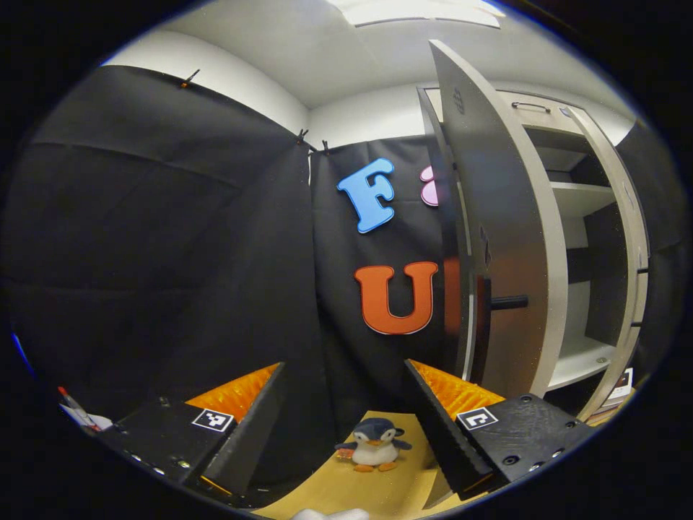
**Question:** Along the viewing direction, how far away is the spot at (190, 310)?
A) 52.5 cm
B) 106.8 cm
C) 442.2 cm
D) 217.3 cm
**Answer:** A) 52.5 cm

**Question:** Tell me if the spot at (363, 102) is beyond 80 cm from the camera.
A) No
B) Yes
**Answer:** B) Yes

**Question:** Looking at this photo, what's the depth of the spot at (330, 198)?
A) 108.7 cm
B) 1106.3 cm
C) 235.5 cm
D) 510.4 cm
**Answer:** A) 108.7 cm

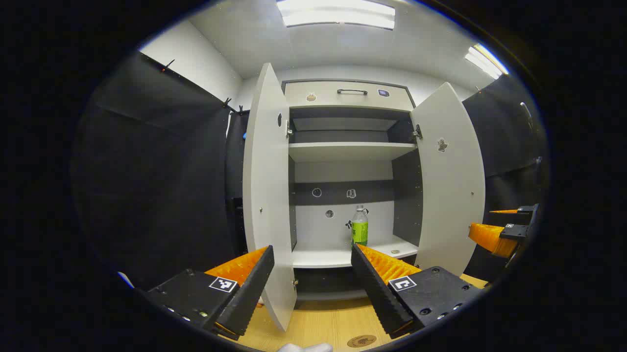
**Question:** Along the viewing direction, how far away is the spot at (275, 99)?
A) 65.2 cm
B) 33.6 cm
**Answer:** B) 33.6 cm

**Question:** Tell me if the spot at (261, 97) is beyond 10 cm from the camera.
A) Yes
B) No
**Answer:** A) Yes

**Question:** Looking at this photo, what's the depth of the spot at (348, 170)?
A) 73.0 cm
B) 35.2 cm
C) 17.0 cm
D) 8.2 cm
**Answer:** A) 73.0 cm

